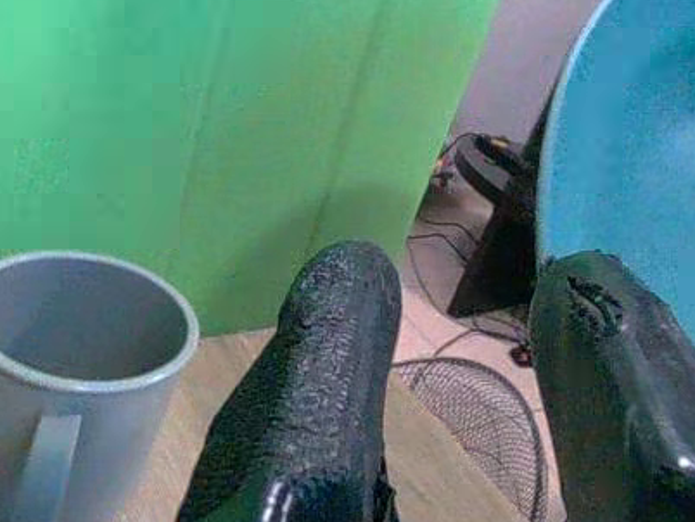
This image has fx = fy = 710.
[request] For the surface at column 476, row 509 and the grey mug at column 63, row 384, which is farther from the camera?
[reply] I'd go with the surface at column 476, row 509.
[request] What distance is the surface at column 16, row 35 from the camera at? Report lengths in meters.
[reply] It's about 0.291 meters away.
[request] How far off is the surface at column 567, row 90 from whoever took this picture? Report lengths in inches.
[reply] Close to 6.6 inches.
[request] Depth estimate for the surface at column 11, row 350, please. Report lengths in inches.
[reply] Roughly 12.0 inches from the viewpoint.
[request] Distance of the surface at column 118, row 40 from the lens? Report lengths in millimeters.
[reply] Somewhere near 314 millimeters.
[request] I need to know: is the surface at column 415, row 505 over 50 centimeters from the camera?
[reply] No.
